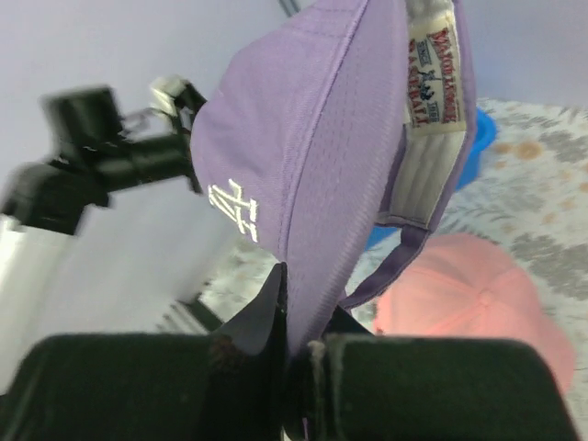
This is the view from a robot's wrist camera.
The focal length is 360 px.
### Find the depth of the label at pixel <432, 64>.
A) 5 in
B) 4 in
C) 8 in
A)

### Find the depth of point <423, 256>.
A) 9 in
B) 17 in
B)

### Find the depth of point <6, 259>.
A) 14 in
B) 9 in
A)

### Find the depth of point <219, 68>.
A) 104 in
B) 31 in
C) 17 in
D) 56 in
B)

